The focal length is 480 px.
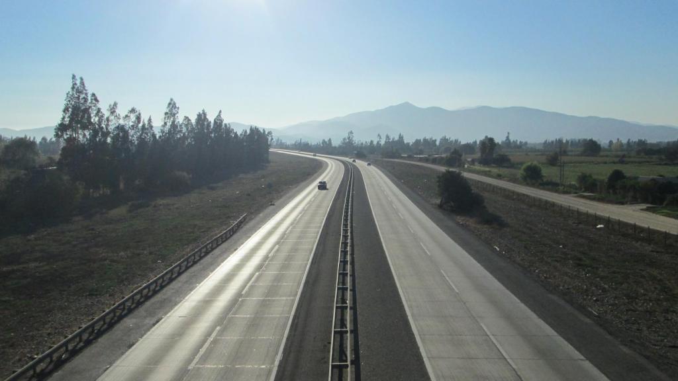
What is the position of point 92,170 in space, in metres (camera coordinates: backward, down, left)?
(-65.69, -2.79, 34.09)

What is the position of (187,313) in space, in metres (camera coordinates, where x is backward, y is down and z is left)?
(-19.47, 5.03, 6.22)

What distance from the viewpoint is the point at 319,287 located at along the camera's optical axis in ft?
75.5

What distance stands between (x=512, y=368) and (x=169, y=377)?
397 inches

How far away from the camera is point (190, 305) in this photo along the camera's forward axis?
20438 mm

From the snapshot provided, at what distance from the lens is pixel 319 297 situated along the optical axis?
21438 millimetres

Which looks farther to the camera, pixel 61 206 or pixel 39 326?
pixel 61 206

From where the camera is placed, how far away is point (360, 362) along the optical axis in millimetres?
14758

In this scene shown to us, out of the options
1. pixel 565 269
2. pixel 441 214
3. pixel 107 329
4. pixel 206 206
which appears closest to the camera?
pixel 107 329

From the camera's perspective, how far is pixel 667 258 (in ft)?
104

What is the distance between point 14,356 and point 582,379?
1800cm

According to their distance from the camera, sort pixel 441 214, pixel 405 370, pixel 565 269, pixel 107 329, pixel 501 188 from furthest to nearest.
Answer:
pixel 501 188, pixel 441 214, pixel 565 269, pixel 107 329, pixel 405 370

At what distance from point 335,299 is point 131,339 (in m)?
7.91

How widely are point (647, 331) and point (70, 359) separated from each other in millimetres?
20364

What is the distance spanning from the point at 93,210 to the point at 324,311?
4716cm

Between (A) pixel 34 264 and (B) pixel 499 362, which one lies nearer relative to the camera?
(B) pixel 499 362

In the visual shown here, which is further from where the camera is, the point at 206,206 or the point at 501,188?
the point at 501,188

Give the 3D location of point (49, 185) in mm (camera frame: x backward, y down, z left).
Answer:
(-52250, -546, 31774)

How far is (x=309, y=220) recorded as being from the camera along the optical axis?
4475 centimetres

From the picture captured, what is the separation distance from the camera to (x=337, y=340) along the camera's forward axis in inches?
646

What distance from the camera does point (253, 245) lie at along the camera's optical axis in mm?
33969

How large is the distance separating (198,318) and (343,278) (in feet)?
26.2

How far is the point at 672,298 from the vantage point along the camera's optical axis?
2267 cm
